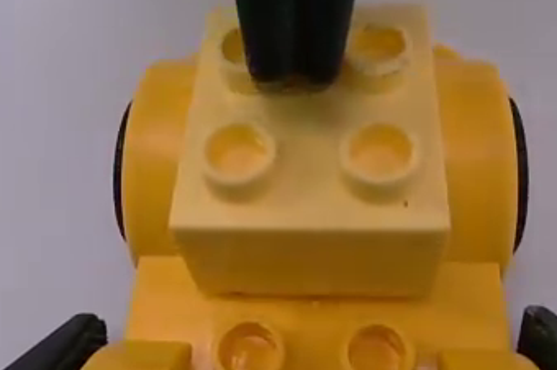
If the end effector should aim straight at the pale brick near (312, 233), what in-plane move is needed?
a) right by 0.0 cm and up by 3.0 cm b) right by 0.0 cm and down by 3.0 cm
a) right by 0.0 cm and up by 3.0 cm
